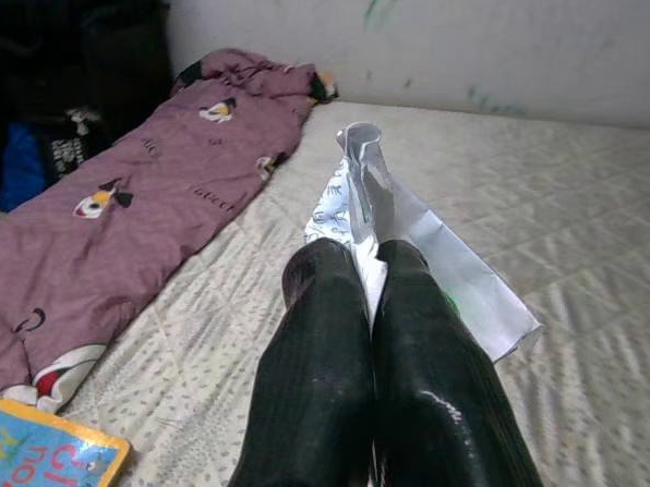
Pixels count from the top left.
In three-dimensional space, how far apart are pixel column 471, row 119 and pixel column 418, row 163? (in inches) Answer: ~13.0 in
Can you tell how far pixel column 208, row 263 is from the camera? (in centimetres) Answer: ~71.2 cm
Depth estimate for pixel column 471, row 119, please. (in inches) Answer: ~47.1 in
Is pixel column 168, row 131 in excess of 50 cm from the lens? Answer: yes
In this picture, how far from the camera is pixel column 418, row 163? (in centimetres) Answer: ~98.2 cm
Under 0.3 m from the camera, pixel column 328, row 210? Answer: yes
